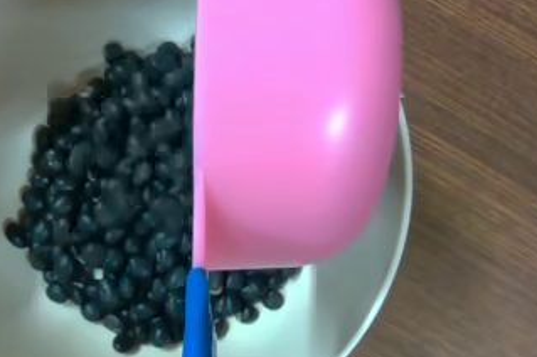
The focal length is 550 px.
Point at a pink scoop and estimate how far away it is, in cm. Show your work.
Position in the image: (300, 39)
Edges: (196, 102), (398, 102)
Span in the image = 398 - 196 = 202 px
Actual span ~ 3.8 cm
Depth = focal length * actual span / span in the image = 550 * 3.8 / 202 = 10.3 cm
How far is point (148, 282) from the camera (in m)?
0.222
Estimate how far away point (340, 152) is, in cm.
10.3
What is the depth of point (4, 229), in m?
0.224
